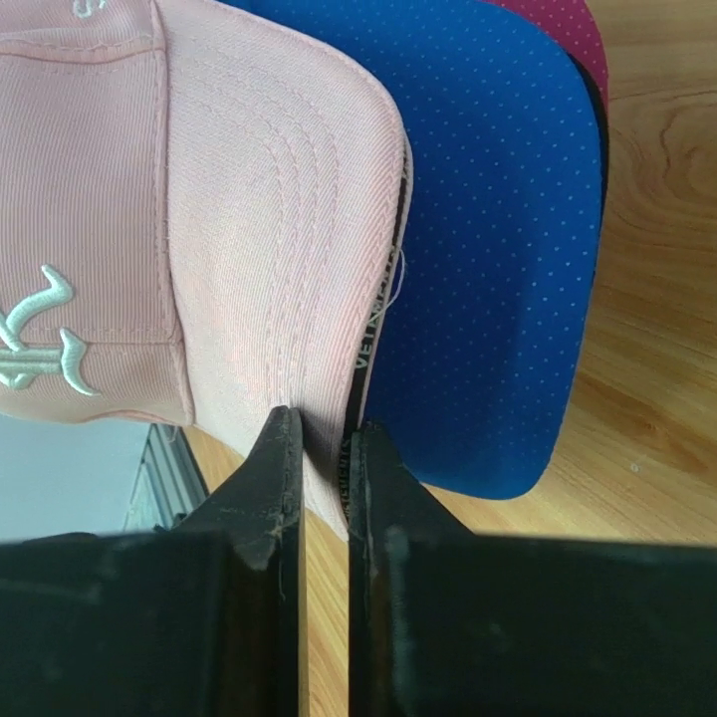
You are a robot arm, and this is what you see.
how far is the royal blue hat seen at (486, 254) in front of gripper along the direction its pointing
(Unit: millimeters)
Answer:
22 mm
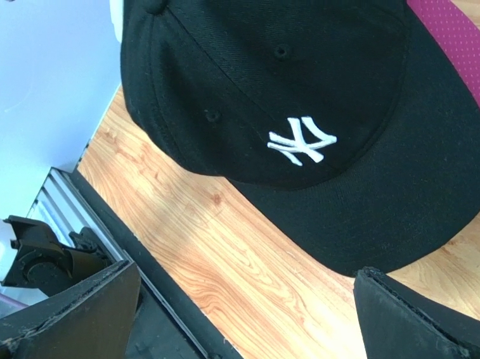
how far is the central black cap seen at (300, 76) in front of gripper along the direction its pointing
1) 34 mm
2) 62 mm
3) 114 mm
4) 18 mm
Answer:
3
